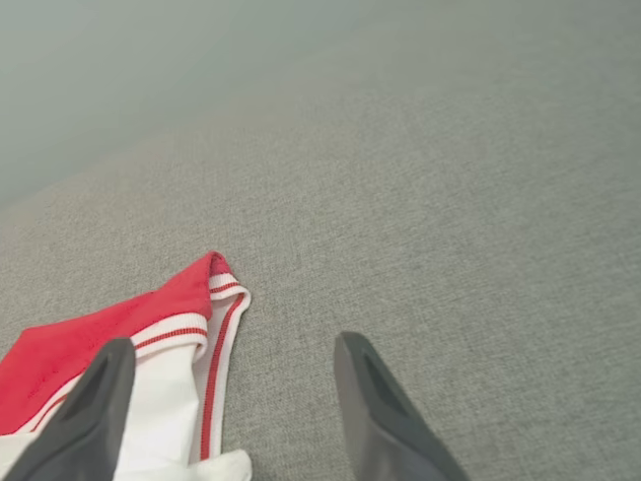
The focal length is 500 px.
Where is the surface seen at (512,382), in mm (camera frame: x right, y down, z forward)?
(58, 44, 160)

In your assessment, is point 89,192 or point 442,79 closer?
point 442,79

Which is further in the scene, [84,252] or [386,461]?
[84,252]

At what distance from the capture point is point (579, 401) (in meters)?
0.152

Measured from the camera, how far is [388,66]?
32.1cm

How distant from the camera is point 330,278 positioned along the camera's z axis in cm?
20.8

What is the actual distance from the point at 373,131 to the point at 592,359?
15.6cm

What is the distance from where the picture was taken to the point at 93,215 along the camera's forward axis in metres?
0.324

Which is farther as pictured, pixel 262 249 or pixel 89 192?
pixel 89 192

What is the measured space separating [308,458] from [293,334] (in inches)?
1.97

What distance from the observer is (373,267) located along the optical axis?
207mm

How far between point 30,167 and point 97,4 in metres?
0.265

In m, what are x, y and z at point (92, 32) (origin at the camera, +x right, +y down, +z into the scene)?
(-0.282, -0.258, 0.612)

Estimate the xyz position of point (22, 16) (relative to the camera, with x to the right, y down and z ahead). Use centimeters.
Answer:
(-35.9, -27.4, 58.3)

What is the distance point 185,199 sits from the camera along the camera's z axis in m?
0.293

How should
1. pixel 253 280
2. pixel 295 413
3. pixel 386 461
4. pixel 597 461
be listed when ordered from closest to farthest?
1. pixel 386 461
2. pixel 597 461
3. pixel 295 413
4. pixel 253 280

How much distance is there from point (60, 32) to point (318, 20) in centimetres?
31.9

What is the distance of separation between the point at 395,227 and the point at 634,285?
0.272ft

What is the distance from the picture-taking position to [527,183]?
0.215m

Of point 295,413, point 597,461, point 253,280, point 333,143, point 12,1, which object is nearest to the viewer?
point 597,461

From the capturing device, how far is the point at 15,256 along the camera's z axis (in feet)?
1.073

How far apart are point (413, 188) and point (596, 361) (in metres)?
0.102

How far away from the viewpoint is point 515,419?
0.499 ft
